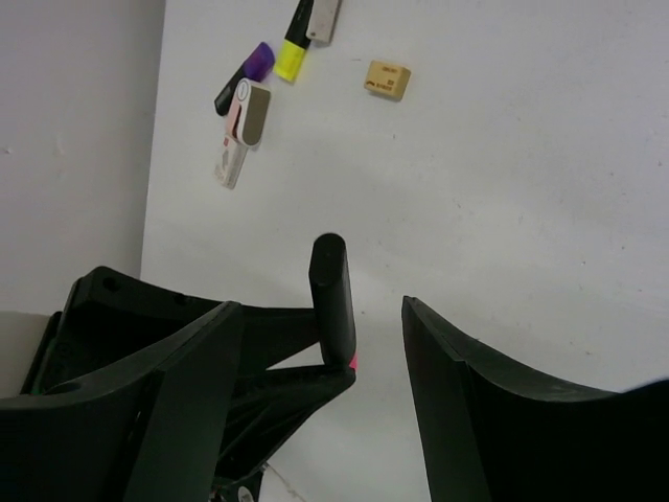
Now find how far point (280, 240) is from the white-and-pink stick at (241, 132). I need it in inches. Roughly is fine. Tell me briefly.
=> Around 5 inches.
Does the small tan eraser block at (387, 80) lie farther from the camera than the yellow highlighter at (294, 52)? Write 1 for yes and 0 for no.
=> 0
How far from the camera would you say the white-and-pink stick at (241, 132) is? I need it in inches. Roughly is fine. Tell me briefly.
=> 17 inches.
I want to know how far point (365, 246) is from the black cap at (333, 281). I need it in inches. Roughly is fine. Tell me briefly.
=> Approximately 8 inches.
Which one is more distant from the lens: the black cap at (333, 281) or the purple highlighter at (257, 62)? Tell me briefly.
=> The purple highlighter, I'd say.
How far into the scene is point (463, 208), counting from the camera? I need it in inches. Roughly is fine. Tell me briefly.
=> Maybe 11 inches.
